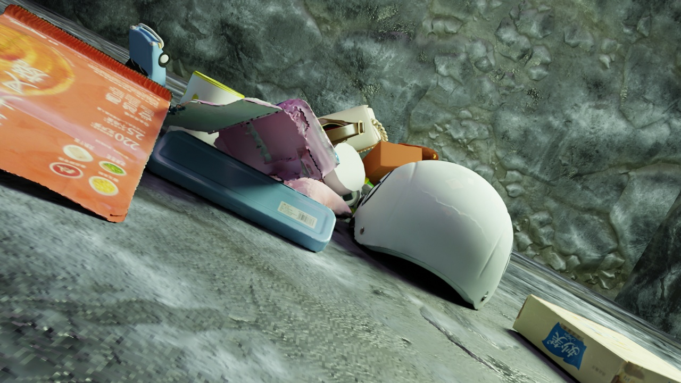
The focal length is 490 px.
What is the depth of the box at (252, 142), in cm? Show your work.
Edges: (163, 124), (323, 128)
True size ≈ 18.2 cm
Size in pixels = √((323 − 163)² + (128 − 124)²) = 160 px
Distance = focal length × true size / size in pixels = 490 × 18.2 / 160 = 55.7 cm
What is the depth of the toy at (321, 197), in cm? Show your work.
Edges: (291, 180), (350, 217)
True size ≈ 9.6 cm
Size in pixels = √((350 − 291)² + (217 − 180)²) = 70 px
Distance = focal length × true size / size in pixels = 490 × 9.6 / 70 = 67.2 cm
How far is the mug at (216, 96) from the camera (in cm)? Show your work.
Edges: (219, 81), (191, 135)
True size ≈ 9.2 cm
Size in pixels = √((219 − 191)² + (135 − 81)²) = 61 px
Distance = focal length × true size / size in pixels = 490 × 9.2 / 61 = 73.9 cm
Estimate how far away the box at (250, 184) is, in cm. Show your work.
Edges: (155, 145), (331, 234)
True size ≈ 22.1 cm
Size in pixels = √((331 − 155)² + (234 − 145)²) = 197 px
Distance = focal length × true size / size in pixels = 490 × 22.1 / 197 = 55.0 cm
